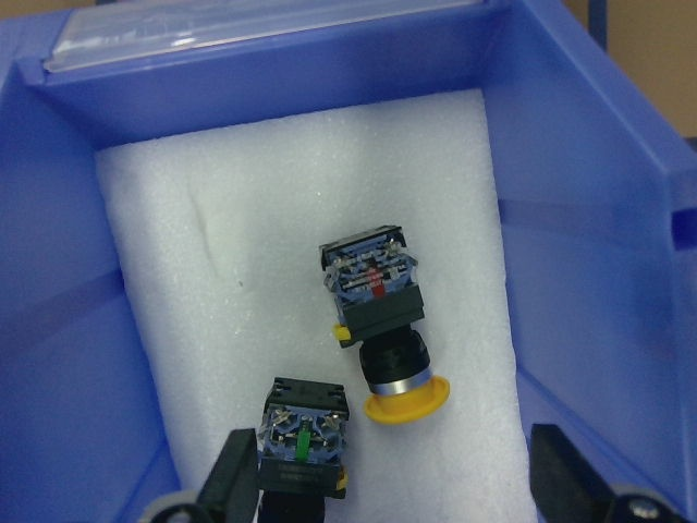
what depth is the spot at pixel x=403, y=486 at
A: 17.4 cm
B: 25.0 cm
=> B
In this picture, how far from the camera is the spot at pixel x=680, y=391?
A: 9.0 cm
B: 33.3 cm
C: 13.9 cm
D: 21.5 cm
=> C
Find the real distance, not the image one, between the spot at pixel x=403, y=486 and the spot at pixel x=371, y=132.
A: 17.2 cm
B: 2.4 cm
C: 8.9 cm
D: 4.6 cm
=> A
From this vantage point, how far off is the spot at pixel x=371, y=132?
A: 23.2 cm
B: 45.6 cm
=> A
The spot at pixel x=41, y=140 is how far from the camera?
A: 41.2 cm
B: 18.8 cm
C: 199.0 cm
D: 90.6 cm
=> B
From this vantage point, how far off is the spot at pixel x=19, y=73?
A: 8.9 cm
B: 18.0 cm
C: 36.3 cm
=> B
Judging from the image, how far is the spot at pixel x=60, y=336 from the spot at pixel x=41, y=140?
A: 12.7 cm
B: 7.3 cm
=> B
